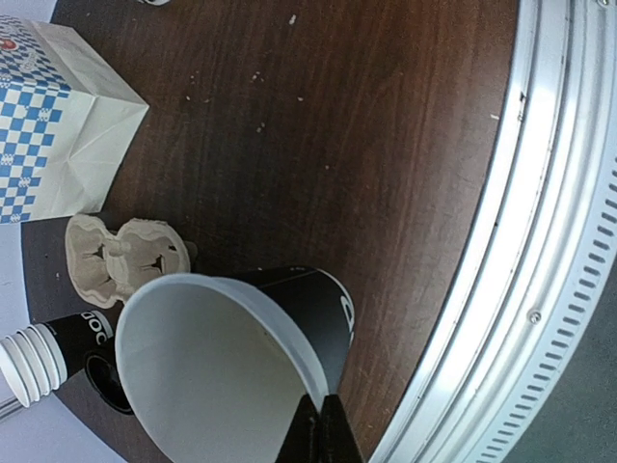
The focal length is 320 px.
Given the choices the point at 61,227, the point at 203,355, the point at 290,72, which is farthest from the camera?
the point at 61,227

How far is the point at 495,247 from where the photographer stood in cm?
21.9

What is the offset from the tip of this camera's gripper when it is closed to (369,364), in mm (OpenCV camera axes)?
(45, 53, 173)

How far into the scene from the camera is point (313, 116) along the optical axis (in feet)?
0.809

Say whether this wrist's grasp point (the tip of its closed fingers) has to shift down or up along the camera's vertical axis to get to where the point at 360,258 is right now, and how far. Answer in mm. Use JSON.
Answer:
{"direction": "up", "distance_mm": 39}

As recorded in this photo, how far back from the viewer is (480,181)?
0.216 m

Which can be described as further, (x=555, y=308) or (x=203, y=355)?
(x=555, y=308)

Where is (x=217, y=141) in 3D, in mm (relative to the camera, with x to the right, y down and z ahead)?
(-91, -91, 277)

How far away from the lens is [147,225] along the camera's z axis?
0.263 meters

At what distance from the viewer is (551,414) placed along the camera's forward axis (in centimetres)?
21.6

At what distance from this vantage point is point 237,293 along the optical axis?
94 millimetres

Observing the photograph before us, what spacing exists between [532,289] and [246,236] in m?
0.244

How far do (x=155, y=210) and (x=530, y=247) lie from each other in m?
0.350

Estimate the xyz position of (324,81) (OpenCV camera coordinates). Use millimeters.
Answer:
(6, -128, 239)

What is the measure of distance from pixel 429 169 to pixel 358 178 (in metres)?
0.055

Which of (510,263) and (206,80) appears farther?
(206,80)

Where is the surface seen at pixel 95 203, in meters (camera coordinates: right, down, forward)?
(-0.267, -0.047, 0.328)

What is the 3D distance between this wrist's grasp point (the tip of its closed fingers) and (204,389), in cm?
6.5

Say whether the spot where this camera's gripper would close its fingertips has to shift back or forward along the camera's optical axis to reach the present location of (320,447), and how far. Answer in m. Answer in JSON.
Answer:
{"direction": "back", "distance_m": 0.021}

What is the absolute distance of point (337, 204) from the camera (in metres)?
0.253

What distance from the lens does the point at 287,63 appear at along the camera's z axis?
245 mm

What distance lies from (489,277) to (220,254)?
234 millimetres

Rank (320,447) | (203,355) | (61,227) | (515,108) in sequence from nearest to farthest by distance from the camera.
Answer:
(320,447) → (203,355) → (515,108) → (61,227)

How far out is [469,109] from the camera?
0.209m

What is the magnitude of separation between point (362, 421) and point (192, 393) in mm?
210

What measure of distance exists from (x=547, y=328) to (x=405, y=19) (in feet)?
0.892

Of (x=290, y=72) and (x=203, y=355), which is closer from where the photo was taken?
(x=203, y=355)
